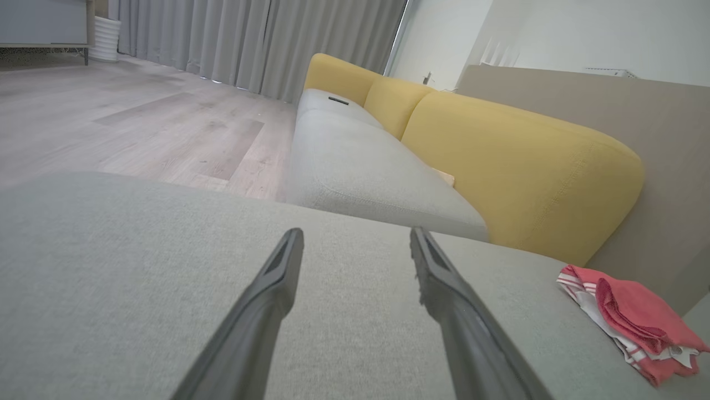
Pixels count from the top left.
(1) In this picture, how far from the camera is the padded sofa backrest at (527, 167)?
A) 44 centimetres
B) 78 centimetres
C) 141 centimetres
Solution: B) 78 centimetres
(2) Depth estimate for the spot at pixel (98, 240), please.
A) 25 centimetres
B) 9 centimetres
C) 15 centimetres
D) 41 centimetres
Solution: A) 25 centimetres
(3) Could you estimate how much farther the spot at pixel (264, 15) is from the camera than the spot at pixel (531, 114)?
A) 108 centimetres
B) 402 centimetres
C) 209 centimetres
D) 56 centimetres
Solution: C) 209 centimetres
(4) what depth is the spot at pixel (154, 72) at
A) 259 centimetres
B) 119 centimetres
C) 54 centimetres
Solution: A) 259 centimetres
(5) Looking at this photo, what's the depth of the spot at pixel (420, 53)?
A) 251 centimetres
B) 486 centimetres
Solution: A) 251 centimetres
(6) The spot at pixel (225, 91) closer than 200 centimetres to the lens?
A) Yes
B) No
Solution: B) No
(7) Estimate the camera's range to the spot at pixel (184, 80).
A) 188 centimetres
B) 271 centimetres
Solution: B) 271 centimetres
